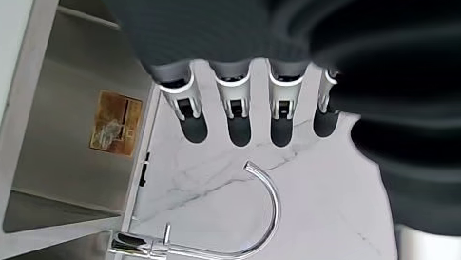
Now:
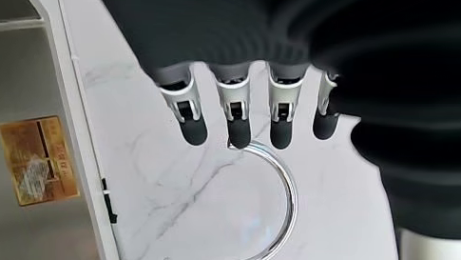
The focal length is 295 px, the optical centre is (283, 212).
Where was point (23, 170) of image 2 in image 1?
[103, 125]
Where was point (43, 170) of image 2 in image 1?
[116, 130]
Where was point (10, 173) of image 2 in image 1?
[94, 124]
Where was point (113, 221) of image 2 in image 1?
[141, 184]
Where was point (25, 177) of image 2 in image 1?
[102, 130]
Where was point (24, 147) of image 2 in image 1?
[111, 111]
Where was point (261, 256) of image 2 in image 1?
[235, 255]
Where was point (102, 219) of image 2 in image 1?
[135, 179]
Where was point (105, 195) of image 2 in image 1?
[144, 164]
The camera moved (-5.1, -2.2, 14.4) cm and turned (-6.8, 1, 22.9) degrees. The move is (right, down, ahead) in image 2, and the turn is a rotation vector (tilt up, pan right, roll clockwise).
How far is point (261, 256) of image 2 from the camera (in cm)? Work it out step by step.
Match in image 1: (235, 255)
Lens distortion: small
Corrected for the turn = (235, 255) rotated by (6.8, -1, -22.9) degrees = (244, 237)
Shift in y = 237 - 256 = -19 px
Pixels from centre = 237 - 212 = 25 px
Depth = (focal length × move down - pixels from centre × move ahead) / shift = (295 × (-2.2) - 25 × 14.4) / (-19) = (-649 - 360) / (-19) = -1009 / (-19) = 53.1 cm
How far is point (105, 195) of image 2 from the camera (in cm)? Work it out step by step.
Match in image 1: (144, 164)
Lens distortion: small
Corrected for the turn = (144, 164) rotated by (6.8, -1, -22.9) degrees = (121, 189)
Shift in x = 121 - 105 = 16 px
Pixels from centre = 121 - 283 = -162 px
Depth = (focal length × move right - pixels from centre × move ahead) / shift = (295 × (-5.1) - (-162) × 14.4) / 16 = (-1504.5 - (-2332.8)) / 16 = 828.3 / 16 = 51.8 cm
